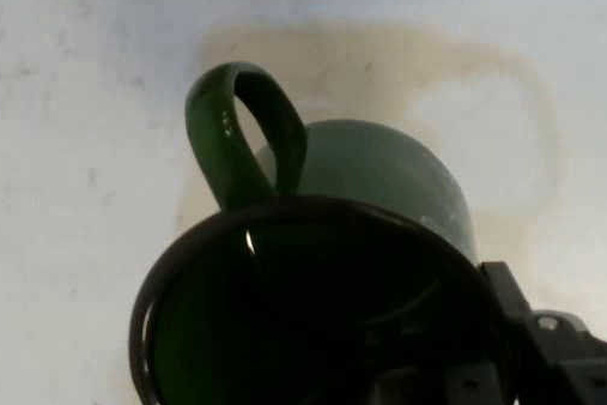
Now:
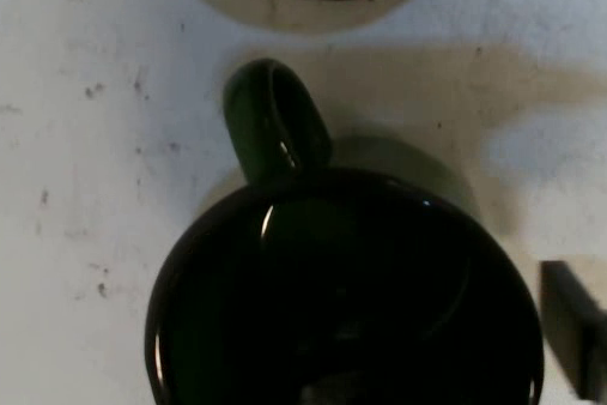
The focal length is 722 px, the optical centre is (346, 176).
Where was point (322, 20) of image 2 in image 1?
out of view
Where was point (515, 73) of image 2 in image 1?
[284, 5]
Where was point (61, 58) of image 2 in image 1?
out of view
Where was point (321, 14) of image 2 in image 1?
out of view
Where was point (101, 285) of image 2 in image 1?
out of view
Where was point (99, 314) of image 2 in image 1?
out of view
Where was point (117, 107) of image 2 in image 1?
out of view
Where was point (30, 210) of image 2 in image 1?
out of view
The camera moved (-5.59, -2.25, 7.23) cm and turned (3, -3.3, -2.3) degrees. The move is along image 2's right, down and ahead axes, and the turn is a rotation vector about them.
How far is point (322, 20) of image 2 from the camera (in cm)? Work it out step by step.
Same point in image 1: out of view, so can't triangulate
Estimated depth ≈ 21.9 cm
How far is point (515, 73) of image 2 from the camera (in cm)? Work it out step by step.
Same point in image 1: (284, 5)
Lens distortion: small
Without the rotation = (284, 5) rotated by (-3, 3.3, 2.3) degrees = (332, 43)
Parallax in x = 332 - 515 = -183 px
Pixels from centre = 332 - 346 = -14 px
Depth = (focal length * move right - pixels from centre * move ahead) / parallax = (722 * (-5.59) - (-14) * 7.23) / (-183) = (-4035.98 - (-101.22)) / (-183) = -3934.76 / (-183) = 21.5 cm
